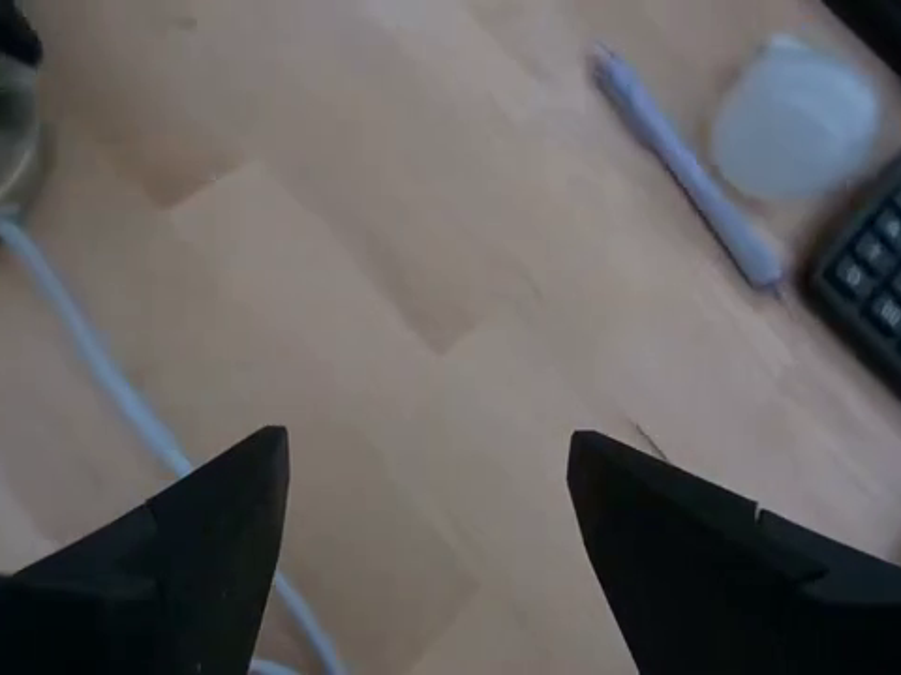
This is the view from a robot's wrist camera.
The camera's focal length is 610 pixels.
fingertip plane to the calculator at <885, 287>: 17.5 cm
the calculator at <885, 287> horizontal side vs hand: right
